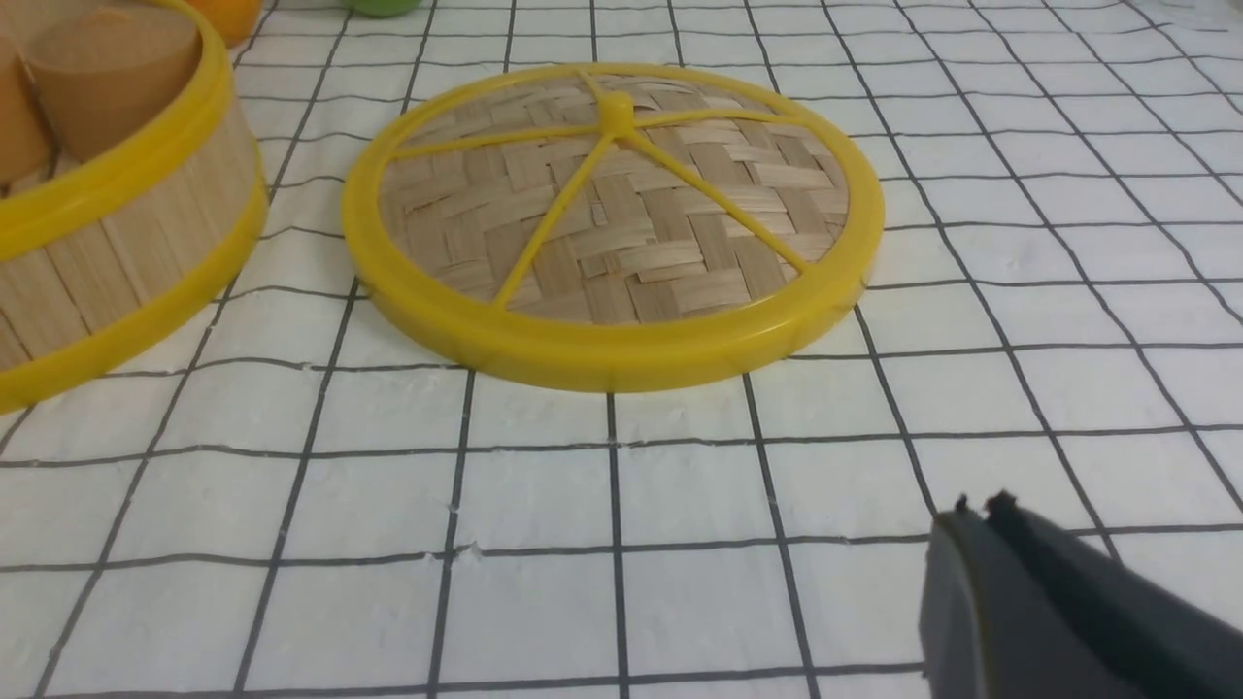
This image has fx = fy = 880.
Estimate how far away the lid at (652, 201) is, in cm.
35.6
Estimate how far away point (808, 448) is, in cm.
28.5
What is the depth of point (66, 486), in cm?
27.1
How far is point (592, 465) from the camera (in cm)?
28.0
